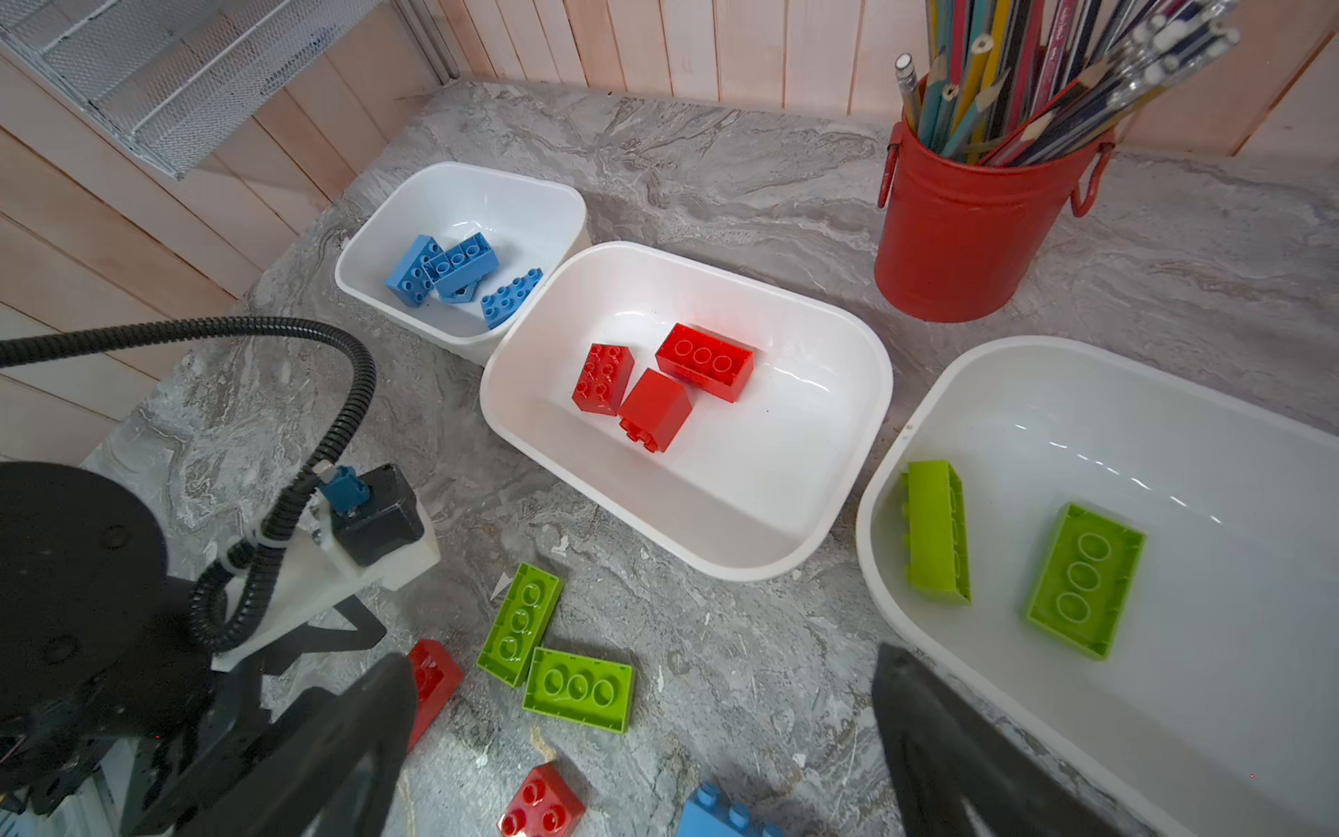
The estimated length of the lime green lego seen at (1085, 579) is 6.4cm.
